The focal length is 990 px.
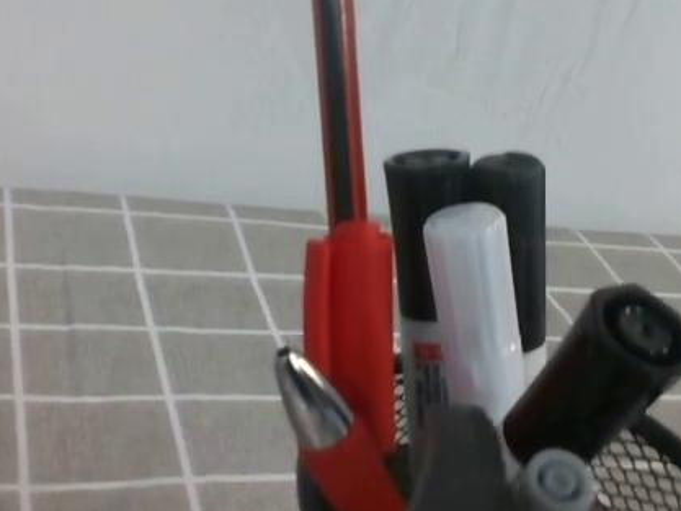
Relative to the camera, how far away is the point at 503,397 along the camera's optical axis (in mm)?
186

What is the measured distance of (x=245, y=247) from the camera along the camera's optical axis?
0.448 metres

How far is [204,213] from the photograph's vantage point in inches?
18.29

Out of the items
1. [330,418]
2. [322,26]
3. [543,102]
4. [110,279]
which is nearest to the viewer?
[330,418]

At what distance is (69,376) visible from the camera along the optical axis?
1.130ft

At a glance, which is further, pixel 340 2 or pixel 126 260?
pixel 126 260

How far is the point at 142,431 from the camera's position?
0.329 metres

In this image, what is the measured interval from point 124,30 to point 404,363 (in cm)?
27.1

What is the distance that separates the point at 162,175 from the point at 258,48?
75 millimetres

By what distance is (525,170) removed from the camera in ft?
0.620

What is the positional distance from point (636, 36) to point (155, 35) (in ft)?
0.763

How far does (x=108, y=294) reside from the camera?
15.41 inches

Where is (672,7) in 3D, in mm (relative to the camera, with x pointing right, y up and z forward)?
(160, 120, 486)

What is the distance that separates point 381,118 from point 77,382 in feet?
0.672

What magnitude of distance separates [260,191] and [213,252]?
5.4 centimetres

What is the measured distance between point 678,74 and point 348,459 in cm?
40.4

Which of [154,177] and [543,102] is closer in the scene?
[154,177]

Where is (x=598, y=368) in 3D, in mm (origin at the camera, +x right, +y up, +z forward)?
(38, -16, 145)

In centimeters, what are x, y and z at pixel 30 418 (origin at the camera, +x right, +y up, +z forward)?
(-10.1, -5.3, 32.2)

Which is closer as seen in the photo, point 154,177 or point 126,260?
point 126,260

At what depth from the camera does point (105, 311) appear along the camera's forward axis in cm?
38.2

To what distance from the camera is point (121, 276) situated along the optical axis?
405 mm

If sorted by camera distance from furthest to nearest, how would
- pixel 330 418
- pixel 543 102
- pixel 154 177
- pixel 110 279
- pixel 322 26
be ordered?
pixel 543 102 > pixel 154 177 > pixel 110 279 > pixel 322 26 > pixel 330 418
